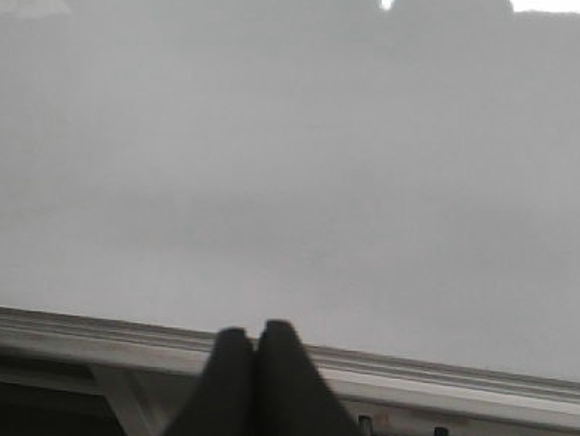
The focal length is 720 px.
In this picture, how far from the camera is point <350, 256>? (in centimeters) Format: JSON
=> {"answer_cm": 27.5}
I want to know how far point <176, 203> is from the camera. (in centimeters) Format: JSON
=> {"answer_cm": 28.5}
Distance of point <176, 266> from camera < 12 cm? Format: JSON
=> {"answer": false}
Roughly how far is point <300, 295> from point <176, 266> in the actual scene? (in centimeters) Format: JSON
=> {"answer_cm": 5.2}
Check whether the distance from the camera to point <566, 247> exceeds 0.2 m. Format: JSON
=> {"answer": true}
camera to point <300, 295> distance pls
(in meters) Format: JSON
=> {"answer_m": 0.285}
